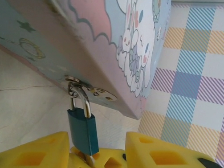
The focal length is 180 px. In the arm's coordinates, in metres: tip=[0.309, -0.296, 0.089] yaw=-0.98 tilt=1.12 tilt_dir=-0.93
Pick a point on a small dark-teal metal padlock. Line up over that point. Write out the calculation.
Small dark-teal metal padlock: at (83, 129)
Where the gripper would land: (6, 108)
Error right in the picture ≈ 0.008 m
Error up in the picture ≈ -0.003 m
Picture right, in the arm's axes = (cos(yaw), sin(yaw)) = (cos(-0.98), sin(-0.98)) = (0.557, -0.830)
Picture up, in the arm's axes = (-sin(yaw), cos(yaw)) = (0.830, 0.557)
Move = error right · picture right + error up · picture up = 0.008 · (0.557, -0.830) + (-0.003) · (0.830, 0.557) = (0.002, -0.008) m
New position = tip + move = (0.309, -0.296) + (0.002, -0.008) = (0.311, -0.304) m
Distance to move = √(0.002² + (-0.008)²) = 0.008 m
Lined up to begin with (within 0.02 m)? 0.008 < 0.02, so yes
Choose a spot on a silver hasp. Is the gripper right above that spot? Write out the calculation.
Silver hasp: at (89, 89)
Where the gripper would land: (6, 108)
Error right in the picture ≈ 0.024 m
Error up in the picture ≈ 0.015 m
Picture right, in the arm's axes = (cos(yaw), sin(yaw)) = (cos(-0.98), sin(-0.98)) = (0.557, -0.830)
Picture up, in the arm's axes = (-sin(yaw), cos(yaw)) = (0.830, 0.557)
Move = error right · picture right + error up · picture up = 0.024 · (0.557, -0.830) + 0.015 · (0.830, 0.557) = (0.026, -0.012) m
New position = tip + move = (0.309, -0.296) + (0.026, -0.012) = (0.335, -0.308) m
Distance to move = √(0.026² + (-0.012)²) = 0.029 m
Lined up (within 0.02 m)? 0.029 ≥ 0.02, so no
